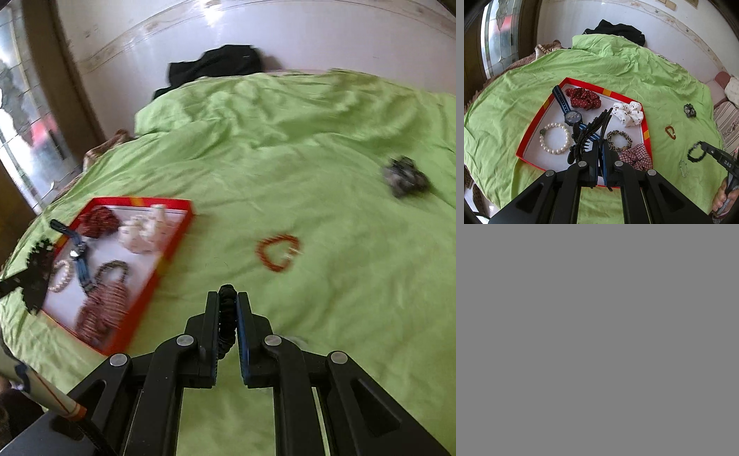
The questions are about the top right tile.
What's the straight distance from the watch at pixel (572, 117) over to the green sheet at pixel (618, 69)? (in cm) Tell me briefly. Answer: I'd say 38.1 centimeters.
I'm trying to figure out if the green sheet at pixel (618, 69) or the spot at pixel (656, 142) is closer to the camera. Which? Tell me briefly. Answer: That would be the spot at pixel (656, 142).
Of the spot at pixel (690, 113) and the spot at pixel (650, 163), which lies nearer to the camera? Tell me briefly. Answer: The spot at pixel (650, 163).
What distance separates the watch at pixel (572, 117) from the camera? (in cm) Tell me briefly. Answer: Estimated at 23.5 centimeters.
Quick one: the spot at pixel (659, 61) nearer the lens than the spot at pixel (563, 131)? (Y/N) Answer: N.
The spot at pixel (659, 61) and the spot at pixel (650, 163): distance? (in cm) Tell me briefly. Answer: Around 56.9 centimeters.
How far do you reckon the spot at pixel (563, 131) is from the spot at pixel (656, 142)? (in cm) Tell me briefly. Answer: That's roughly 26.2 centimeters.
